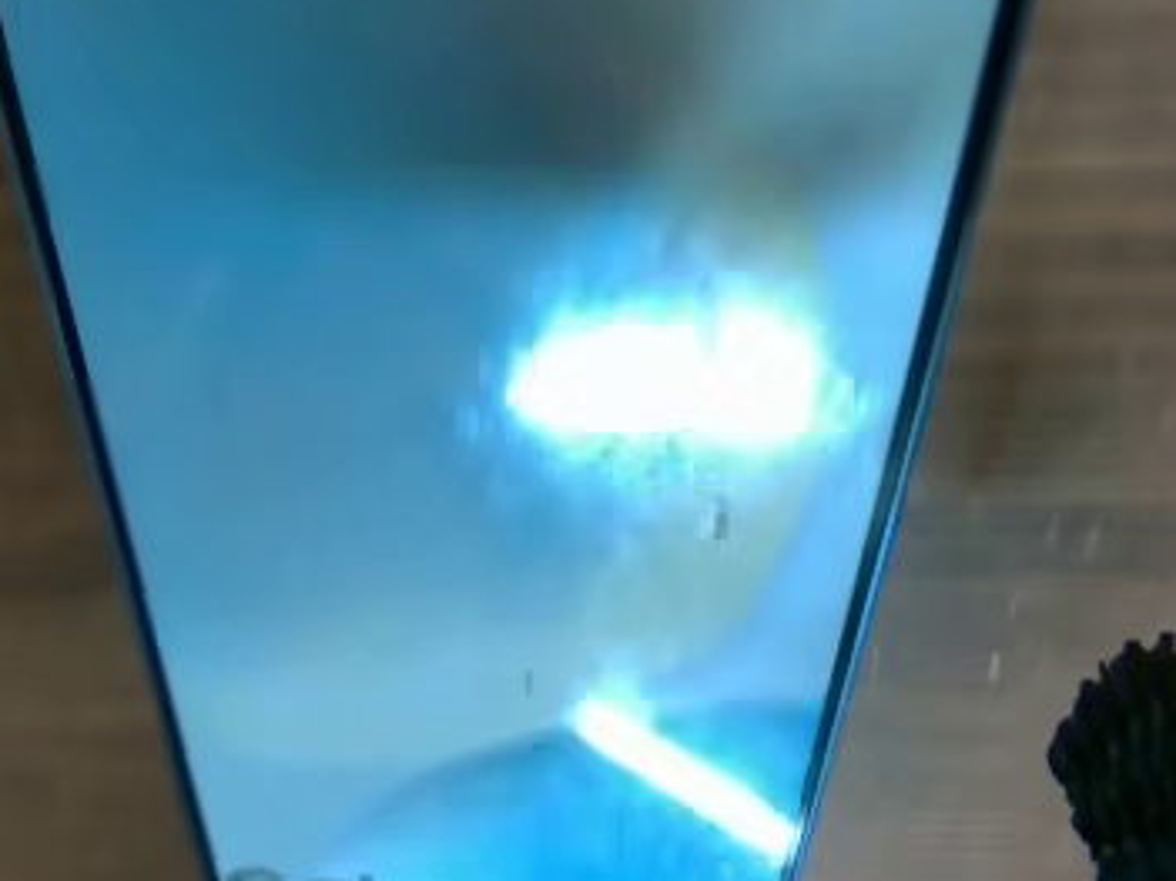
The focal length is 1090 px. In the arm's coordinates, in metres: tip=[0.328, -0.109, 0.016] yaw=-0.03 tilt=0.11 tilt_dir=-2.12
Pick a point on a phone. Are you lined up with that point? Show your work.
Phone: at (504, 25)
Where the gripper would land: (485, 558)
Error right in the image ≈ 0.001 m
Error up in the image ≈ 0.056 m
Image right, in the arm's axes = (cos(yaw), sin(yaw)) = (cos(-0.03), sin(-0.03)) = (1.000, -0.030)
Image up, in the arm's axes = (-sin(yaw), cos(yaw)) = (0.030, 1.000)
Move = error right × image right + error up × image up = 0.001 × (1.000, -0.030) + 0.056 × (0.030, 1.000) = (0.003, 0.056) m
New position = tip + move = (0.328, -0.109) + (0.003, 0.056) = (0.331, -0.053) m
Length of the move = √(0.003² + 0.056²) = 0.056 m
Lined up (within 0.02 m)? 0.056 ≥ 0.02, so no
